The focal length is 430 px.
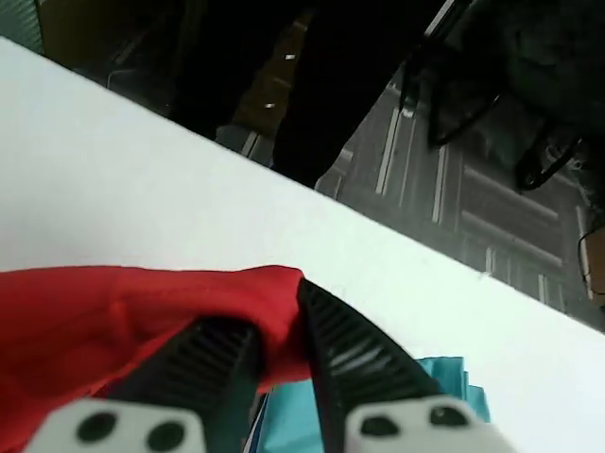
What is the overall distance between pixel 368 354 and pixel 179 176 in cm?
36.1

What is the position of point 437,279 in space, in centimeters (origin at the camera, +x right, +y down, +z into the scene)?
(13.9, 5.9, 47.5)

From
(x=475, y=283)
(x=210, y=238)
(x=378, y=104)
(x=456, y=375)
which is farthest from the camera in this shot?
(x=378, y=104)

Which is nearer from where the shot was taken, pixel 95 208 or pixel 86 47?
pixel 95 208

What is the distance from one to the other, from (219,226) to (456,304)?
26.7cm

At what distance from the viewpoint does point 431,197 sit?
155.1 cm

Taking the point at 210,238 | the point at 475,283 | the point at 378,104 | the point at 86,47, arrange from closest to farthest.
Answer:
1. the point at 210,238
2. the point at 475,283
3. the point at 86,47
4. the point at 378,104

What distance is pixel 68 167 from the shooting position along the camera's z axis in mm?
385

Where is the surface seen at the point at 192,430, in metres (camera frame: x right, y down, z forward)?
(-0.020, 0.035, 0.072)

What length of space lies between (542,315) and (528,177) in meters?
1.414

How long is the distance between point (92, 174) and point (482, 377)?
427mm

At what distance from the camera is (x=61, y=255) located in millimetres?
348

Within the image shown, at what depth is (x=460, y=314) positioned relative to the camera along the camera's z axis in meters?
0.464

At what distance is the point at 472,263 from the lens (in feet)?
4.818

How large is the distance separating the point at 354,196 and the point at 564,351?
968 mm

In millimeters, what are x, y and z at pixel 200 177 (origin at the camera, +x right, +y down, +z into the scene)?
(-113, -49, 430)

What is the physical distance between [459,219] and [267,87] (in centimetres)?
82.5

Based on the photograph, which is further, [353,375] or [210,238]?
[210,238]

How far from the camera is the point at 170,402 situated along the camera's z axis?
0.276 ft

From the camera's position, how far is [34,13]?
101.0 centimetres

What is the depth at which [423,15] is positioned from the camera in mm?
626

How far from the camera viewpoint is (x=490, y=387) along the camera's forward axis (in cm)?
43.3
